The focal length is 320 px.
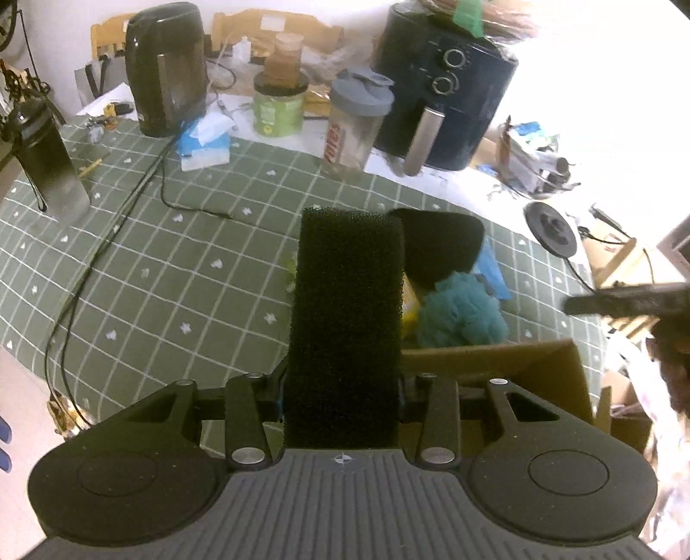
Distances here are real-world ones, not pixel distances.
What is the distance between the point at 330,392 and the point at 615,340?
2.899ft

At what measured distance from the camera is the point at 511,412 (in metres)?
0.073

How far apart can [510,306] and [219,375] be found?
17.19 inches

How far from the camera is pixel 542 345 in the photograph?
0.809ft

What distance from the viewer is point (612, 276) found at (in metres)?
0.527

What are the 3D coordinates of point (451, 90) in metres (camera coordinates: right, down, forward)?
(0.174, -0.313, 0.418)

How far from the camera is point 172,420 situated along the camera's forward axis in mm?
69

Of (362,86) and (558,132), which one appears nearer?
(362,86)

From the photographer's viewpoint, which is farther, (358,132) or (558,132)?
(558,132)

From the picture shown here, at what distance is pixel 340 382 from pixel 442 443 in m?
0.040

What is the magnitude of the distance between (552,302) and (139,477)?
0.615 meters

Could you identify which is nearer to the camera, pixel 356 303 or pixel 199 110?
pixel 356 303

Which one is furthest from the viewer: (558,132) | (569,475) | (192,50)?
(558,132)

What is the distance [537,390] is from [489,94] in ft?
1.514

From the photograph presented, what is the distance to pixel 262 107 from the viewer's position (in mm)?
487

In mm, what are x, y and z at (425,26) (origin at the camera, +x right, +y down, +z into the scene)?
(127, -396, 352)

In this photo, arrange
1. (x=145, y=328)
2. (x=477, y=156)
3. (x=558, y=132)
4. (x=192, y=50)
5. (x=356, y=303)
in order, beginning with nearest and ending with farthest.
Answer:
(x=356, y=303) < (x=145, y=328) < (x=192, y=50) < (x=558, y=132) < (x=477, y=156)

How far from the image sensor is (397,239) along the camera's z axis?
10.5cm

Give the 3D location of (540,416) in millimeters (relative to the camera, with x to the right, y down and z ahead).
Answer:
(56, 37, 73)

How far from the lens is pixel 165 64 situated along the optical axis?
15.33 inches

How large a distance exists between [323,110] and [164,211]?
1.331ft

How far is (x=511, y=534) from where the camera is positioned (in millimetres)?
35

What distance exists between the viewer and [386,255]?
0.340 ft
